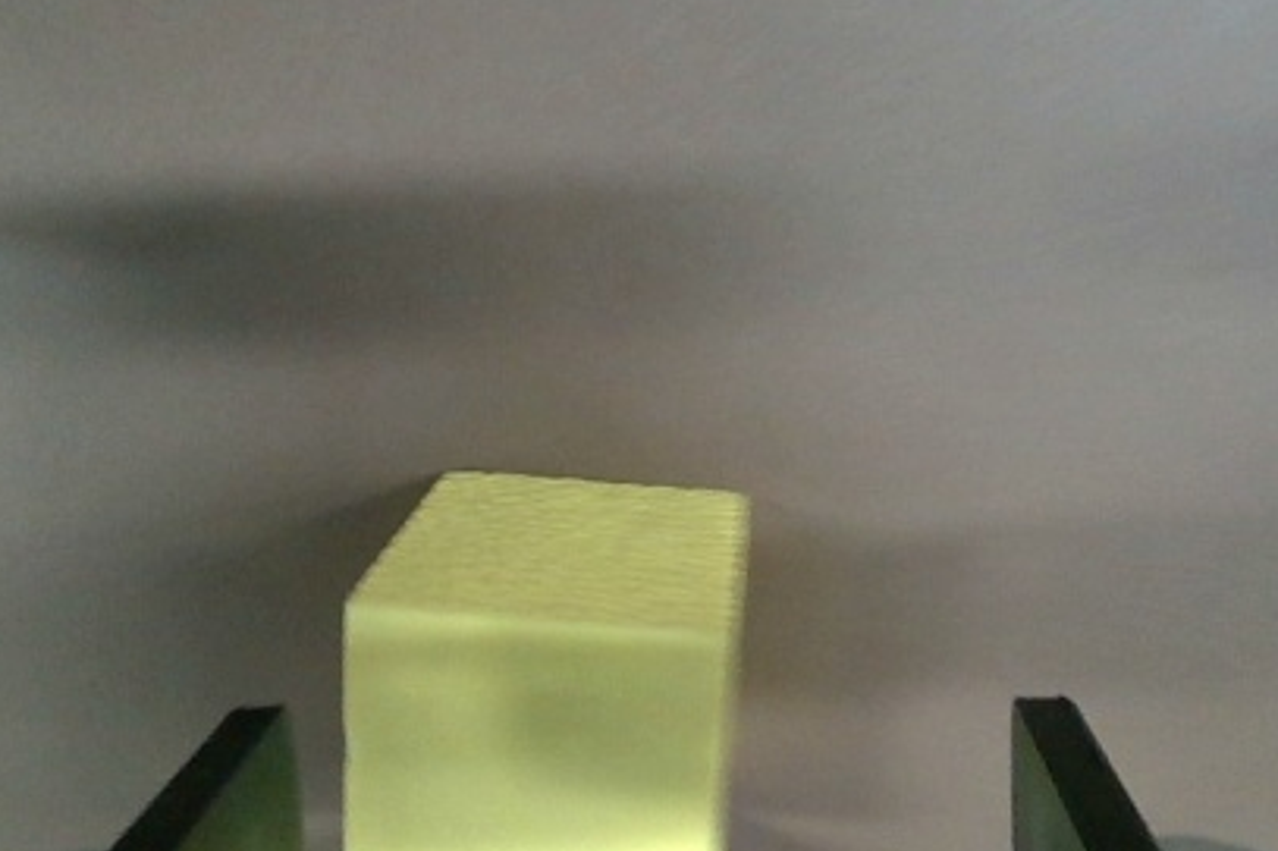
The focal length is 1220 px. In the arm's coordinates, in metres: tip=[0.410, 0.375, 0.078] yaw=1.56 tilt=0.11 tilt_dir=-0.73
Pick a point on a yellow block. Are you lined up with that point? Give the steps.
Yellow block: pixel (551, 723)
Where the gripper would land: (662, 705)
Error right in the picture ≈ -0.016 m
Error up in the picture ≈ -0.003 m
Picture right, in the arm's axes = (cos(yaw), sin(yaw)) = (cos(1.56), sin(1.56)) = (0.011, 1.000)
Picture up, in the arm's axes = (-sin(yaw), cos(yaw)) = (-1.000, 0.011)
Move = error right × picture right + error up × picture up = -0.016 × (0.011, 1.000) + (-0.003) × (-1.000, 0.011) = (0.003, -0.016) m
Target = tip + move = (0.410, 0.375) + (0.003, -0.016) = (0.413, 0.359) m
Length of the move = √(0.003² + (-0.016)²) = 0.016 m
Lined up (within 0.02 m)? 0.016 < 0.02, so yes
